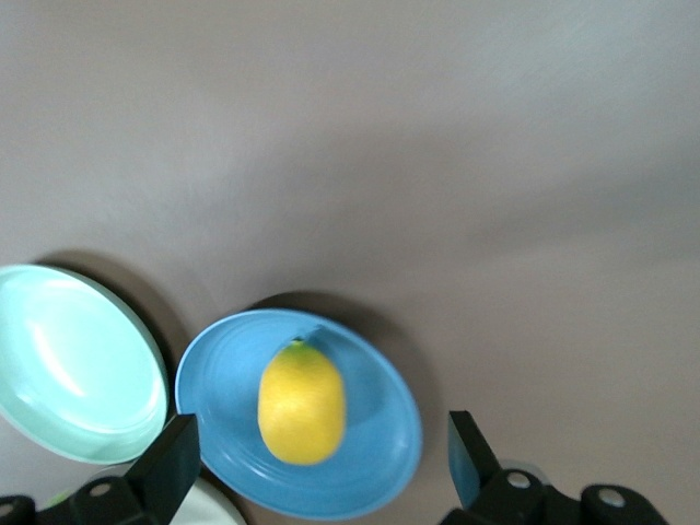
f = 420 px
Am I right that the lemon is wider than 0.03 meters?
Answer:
yes
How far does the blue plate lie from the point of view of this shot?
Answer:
around 0.340 meters
